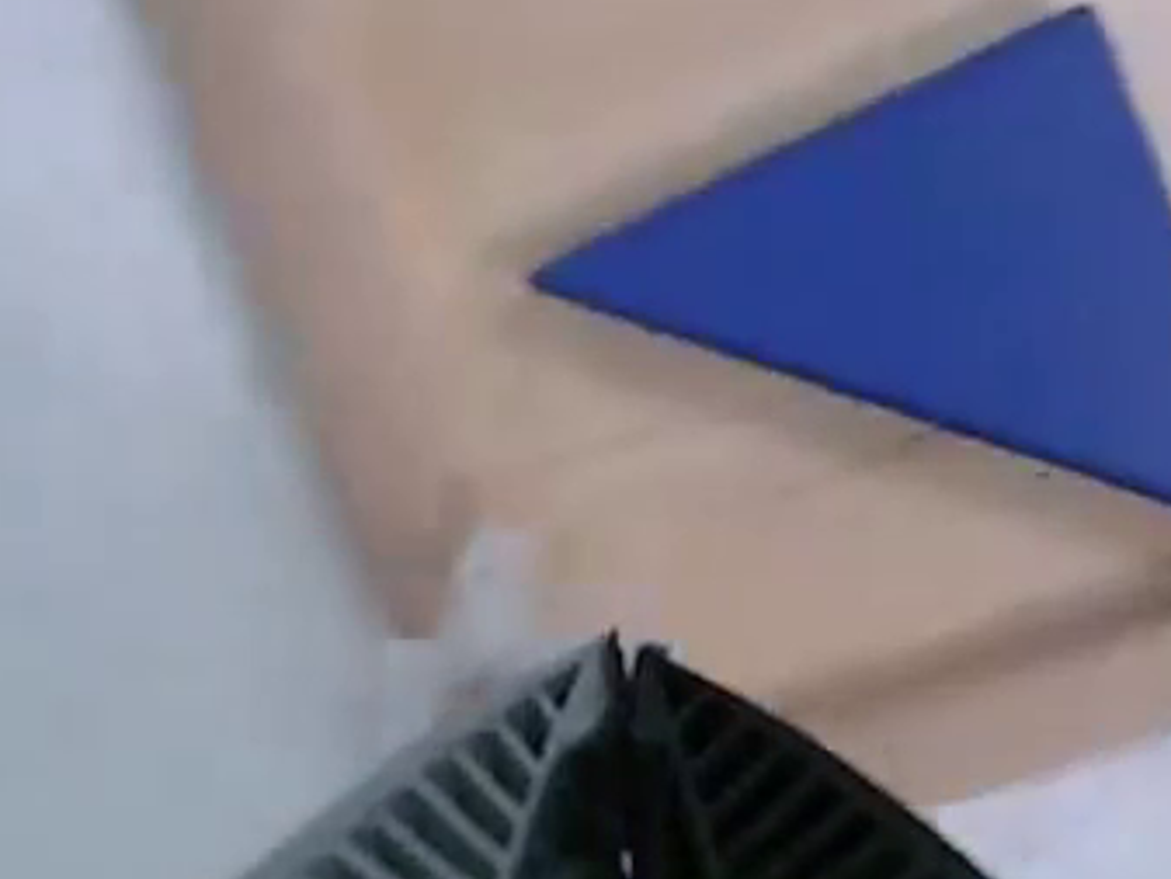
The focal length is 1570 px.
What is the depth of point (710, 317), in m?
0.129
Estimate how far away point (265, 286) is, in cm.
13.1
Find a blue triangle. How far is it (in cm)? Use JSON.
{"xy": [967, 258], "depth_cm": 12.9}
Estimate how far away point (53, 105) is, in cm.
12.8
